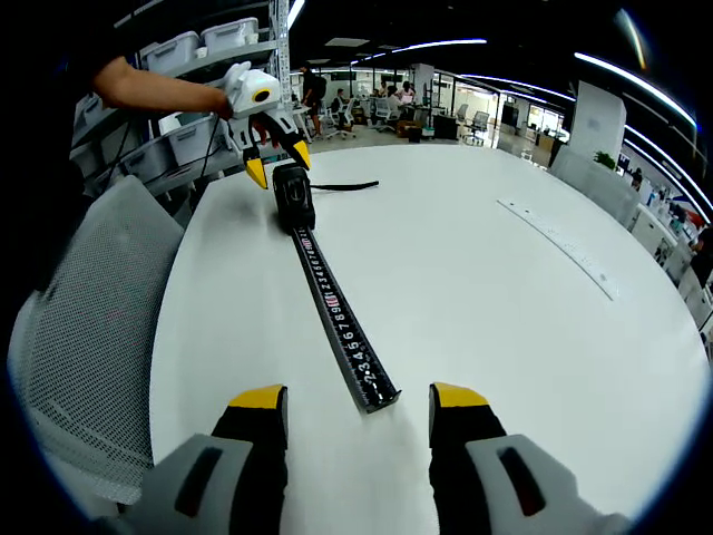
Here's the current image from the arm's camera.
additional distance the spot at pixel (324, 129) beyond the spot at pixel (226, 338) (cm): 376.7
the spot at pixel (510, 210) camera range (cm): 37.0
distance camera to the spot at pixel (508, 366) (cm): 16.3
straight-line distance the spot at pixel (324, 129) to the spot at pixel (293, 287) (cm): 474.4
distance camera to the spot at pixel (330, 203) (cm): 36.8
